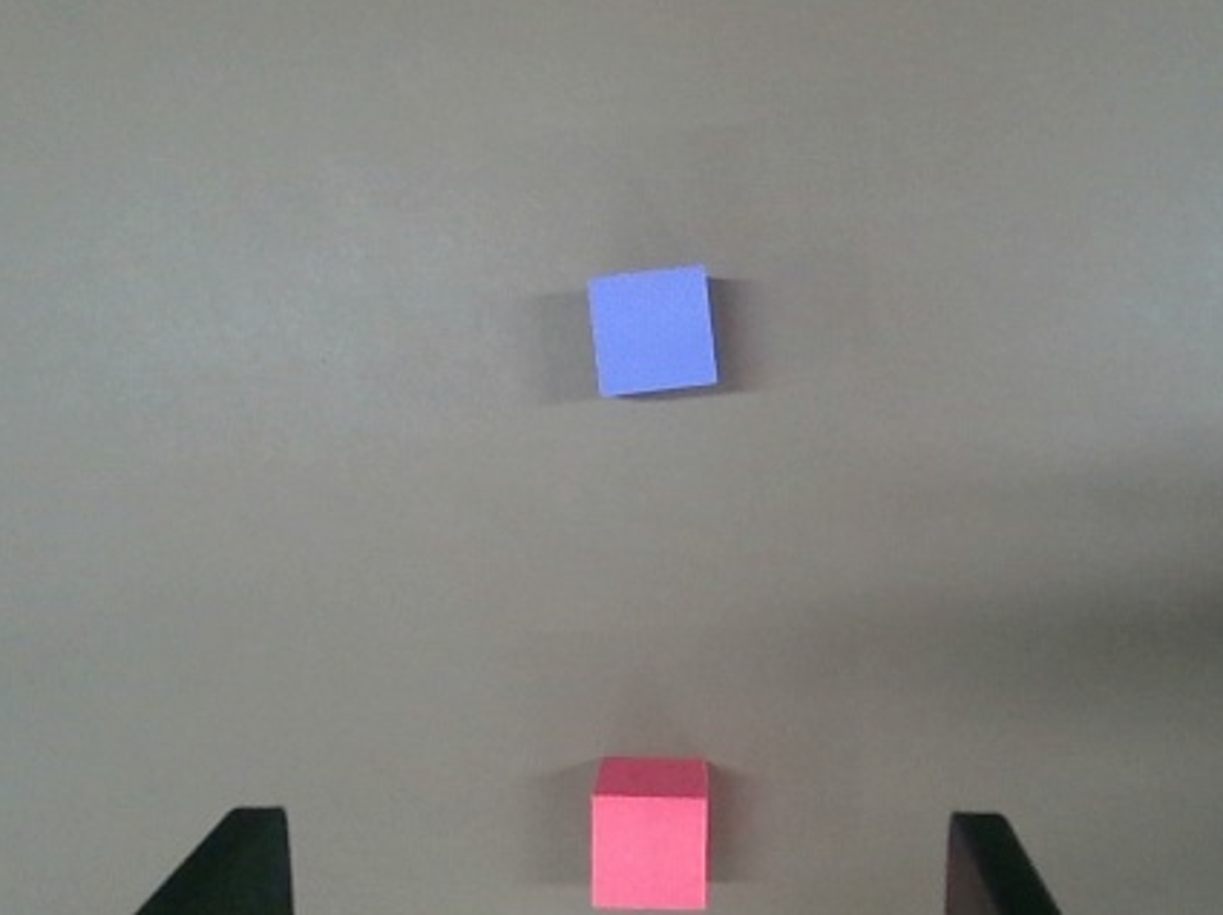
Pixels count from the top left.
(1) Give me the width of the red-pink cube located at [651, 815], please. Give it in m. Just the number.
Solution: 0.059
(2) Could a parallel gripper set to 0.14 metres close around the purple-blue cube located at [651, 315]?
Solution: yep
(3) How far apart are the purple-blue cube located at [651, 315] and the red-pink cube located at [651, 815] in real space, point to point? Give it in m. Just the number.
Solution: 0.260
